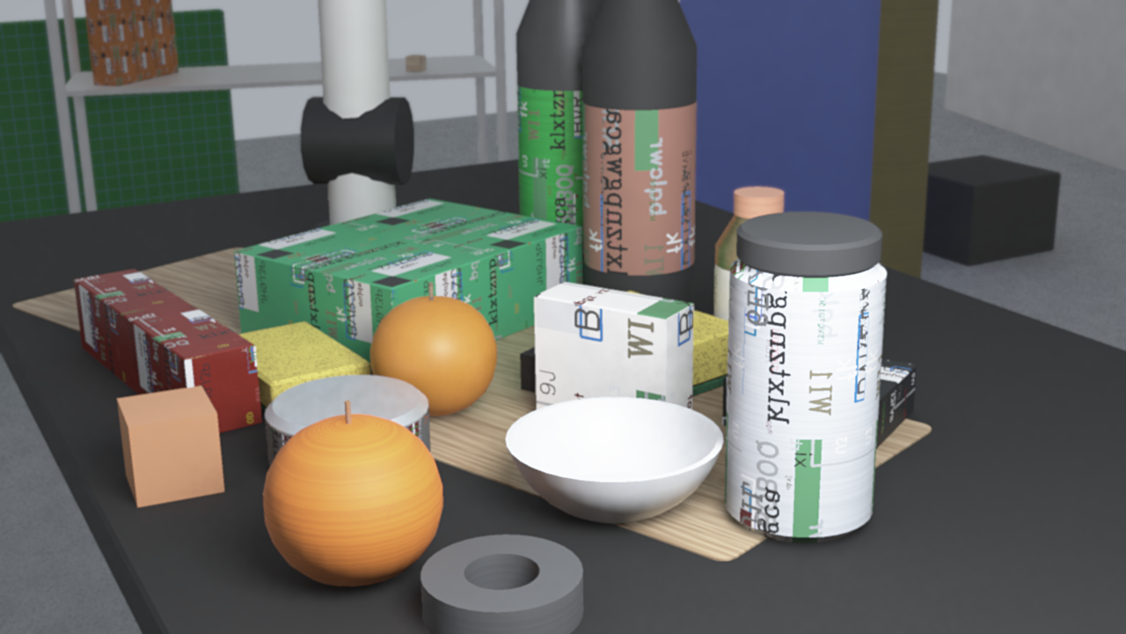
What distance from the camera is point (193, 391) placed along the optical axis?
29.13 inches

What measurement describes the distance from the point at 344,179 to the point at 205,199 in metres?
0.34

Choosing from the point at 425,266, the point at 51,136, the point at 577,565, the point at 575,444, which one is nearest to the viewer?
the point at 577,565

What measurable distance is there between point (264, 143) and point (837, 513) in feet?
15.91

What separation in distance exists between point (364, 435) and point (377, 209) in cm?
48.6

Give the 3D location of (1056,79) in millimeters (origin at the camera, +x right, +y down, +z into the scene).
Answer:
(1724, -829, 4958)

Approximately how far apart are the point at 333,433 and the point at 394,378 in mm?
179

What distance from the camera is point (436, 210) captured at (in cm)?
104.0

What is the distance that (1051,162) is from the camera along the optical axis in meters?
4.75

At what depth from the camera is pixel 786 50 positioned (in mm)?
3428

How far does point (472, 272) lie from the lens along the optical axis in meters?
0.91

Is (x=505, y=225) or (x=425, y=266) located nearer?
(x=425, y=266)

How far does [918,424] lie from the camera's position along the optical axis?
2.598 ft

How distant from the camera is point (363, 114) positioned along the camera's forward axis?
3.433 feet

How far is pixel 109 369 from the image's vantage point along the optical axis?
894mm

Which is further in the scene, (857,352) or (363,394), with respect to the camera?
(363,394)

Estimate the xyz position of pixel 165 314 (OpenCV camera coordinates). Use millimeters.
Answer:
(-237, -1, 847)
